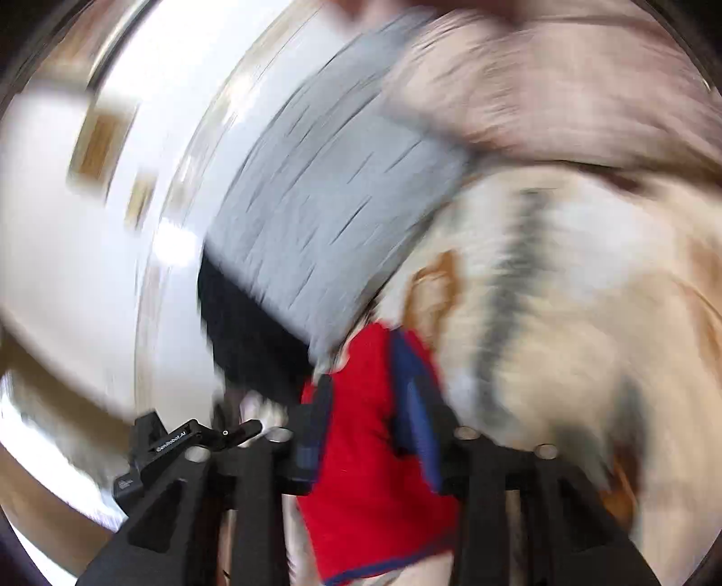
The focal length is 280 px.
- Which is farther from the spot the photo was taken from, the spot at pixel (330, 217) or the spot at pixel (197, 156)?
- the spot at pixel (197, 156)
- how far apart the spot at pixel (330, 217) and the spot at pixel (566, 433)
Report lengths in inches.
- 16.0 in
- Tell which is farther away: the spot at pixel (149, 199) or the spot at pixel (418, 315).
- the spot at pixel (149, 199)
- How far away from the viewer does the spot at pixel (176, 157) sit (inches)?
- 23.9 in
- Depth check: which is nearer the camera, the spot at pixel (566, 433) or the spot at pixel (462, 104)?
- the spot at pixel (566, 433)
